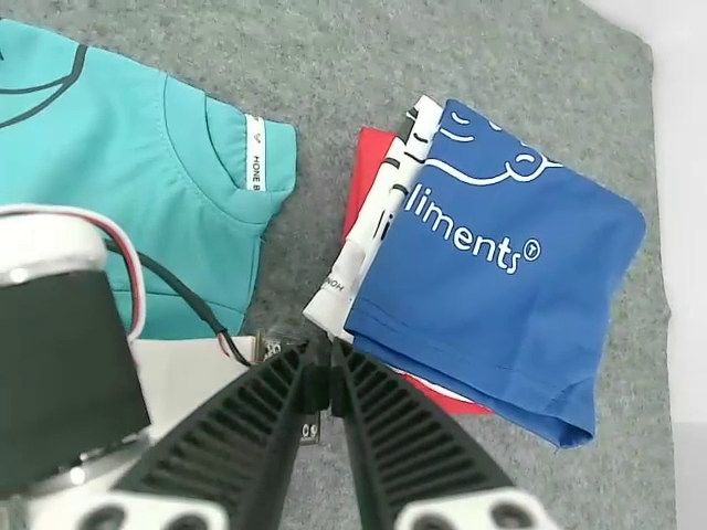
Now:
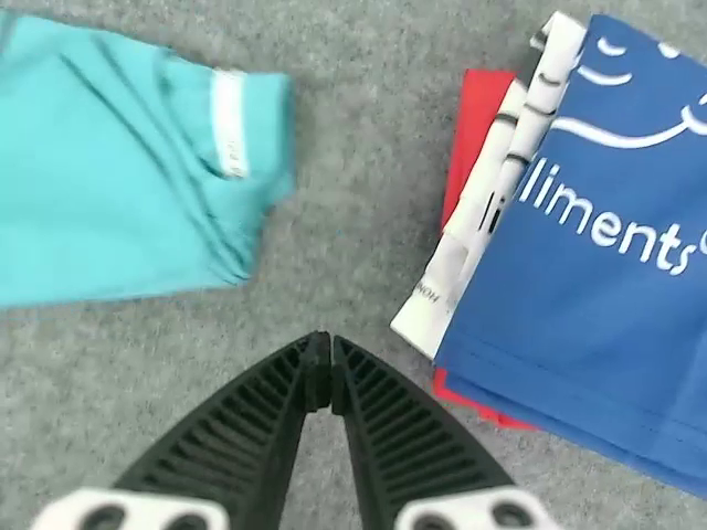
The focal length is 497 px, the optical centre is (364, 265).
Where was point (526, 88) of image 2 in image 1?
[405, 143]
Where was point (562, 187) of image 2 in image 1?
[433, 204]
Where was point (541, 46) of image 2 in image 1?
[414, 118]
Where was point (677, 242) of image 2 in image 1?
[509, 250]
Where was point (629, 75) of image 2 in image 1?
[472, 137]
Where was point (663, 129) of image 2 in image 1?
[495, 175]
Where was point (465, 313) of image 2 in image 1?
[369, 290]
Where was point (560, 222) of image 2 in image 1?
[433, 229]
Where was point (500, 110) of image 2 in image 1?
[387, 157]
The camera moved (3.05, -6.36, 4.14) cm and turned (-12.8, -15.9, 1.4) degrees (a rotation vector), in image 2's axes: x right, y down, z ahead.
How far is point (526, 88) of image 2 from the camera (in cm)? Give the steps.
Same point in image 1: (405, 143)
Lens distortion: small
Without the rotation = (405, 143) rotated by (12.8, 15.9, -1.4) degrees = (557, -1)
Parallax in y = -1 - 88 = -89 px
Pixels from centre = -1 - 265 = -266 px
Depth = (focal length * move down - pixels from centre * move ahead) / parallax = (497 * (-6.36) - (-266) * 4.14) / (-89) = (-3160.92 - (-1101.24)) / (-89) = -2059.68 / (-89) = 23.1 cm
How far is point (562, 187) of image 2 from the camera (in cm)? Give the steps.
Same point in image 1: (433, 204)
Lens distortion: small
Without the rotation = (433, 204) rotated by (12.8, 15.9, -1.4) degrees = (589, 71)
Parallax in y = 71 - 187 = -116 px
Pixels from centre = 71 - 265 = -194 px
Depth = (focal length * move down - pixels from centre * move ahead) / parallax = (497 * (-6.36) - (-194) * 4.14) / (-116) = (-3160.92 - (-803.16)) / (-116) = -2357.76 / (-116) = 20.3 cm
